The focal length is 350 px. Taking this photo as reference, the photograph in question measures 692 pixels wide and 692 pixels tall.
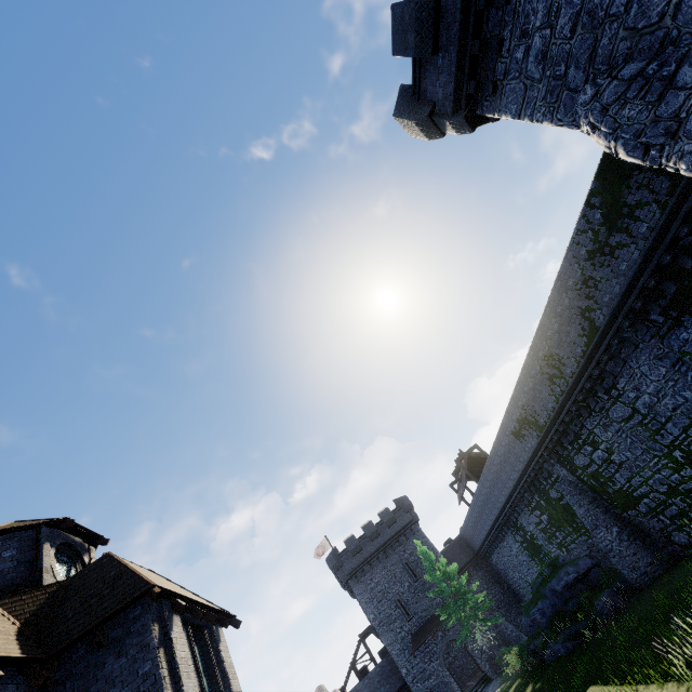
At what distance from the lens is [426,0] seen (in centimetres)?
1059

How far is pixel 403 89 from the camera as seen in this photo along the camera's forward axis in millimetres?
13539

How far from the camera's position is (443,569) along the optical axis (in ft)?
100

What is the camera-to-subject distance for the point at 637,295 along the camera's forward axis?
42.5ft

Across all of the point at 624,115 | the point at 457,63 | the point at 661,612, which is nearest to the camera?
the point at 624,115

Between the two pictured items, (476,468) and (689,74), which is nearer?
(689,74)

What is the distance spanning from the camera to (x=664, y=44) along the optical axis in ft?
24.9

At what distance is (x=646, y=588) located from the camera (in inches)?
683

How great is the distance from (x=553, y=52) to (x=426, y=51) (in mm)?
4032

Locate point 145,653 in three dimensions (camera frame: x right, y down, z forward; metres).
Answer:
(-5.68, 8.72, 9.80)

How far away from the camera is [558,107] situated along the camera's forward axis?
9805 millimetres

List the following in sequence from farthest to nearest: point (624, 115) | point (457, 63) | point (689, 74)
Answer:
1. point (457, 63)
2. point (624, 115)
3. point (689, 74)

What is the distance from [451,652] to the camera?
38688 millimetres

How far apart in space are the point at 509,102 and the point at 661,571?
22.8 metres

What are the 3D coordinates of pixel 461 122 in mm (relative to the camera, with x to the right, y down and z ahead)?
(4030, -7814, 12109)

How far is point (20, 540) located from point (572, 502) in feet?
90.6

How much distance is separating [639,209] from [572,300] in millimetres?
4362

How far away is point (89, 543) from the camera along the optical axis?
16156 millimetres

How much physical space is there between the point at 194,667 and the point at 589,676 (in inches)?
632

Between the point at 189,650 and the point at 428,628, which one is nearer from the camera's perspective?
the point at 189,650

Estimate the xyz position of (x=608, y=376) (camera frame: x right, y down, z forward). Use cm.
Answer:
(1198, 141, 1580)

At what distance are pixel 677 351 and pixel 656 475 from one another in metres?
7.45

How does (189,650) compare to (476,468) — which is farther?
(476,468)
